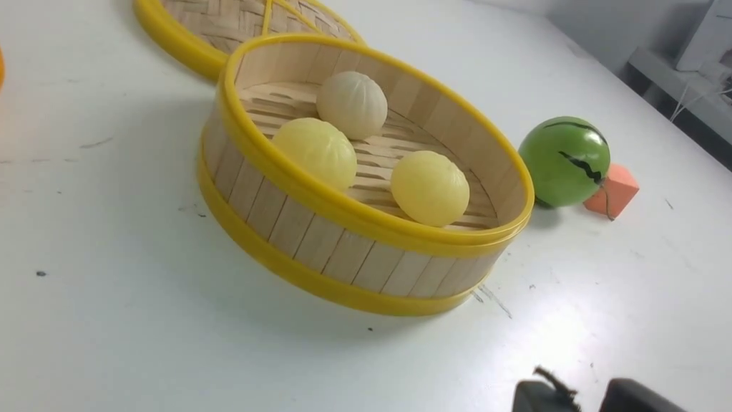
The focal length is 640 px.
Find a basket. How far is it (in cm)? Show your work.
Location: (325, 243)
Opposite edges: (215, 106), (504, 251)
Span in pixels = √((504 - 215)² + (251 - 106)²) = 323 px
Actual span ≈ 19.4 cm
Depth = focal length · actual span / span in pixels = 640 · 19.4 / 323 = 38.4 cm
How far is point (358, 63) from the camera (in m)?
0.484
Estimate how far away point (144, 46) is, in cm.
50.4
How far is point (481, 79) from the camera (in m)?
0.744
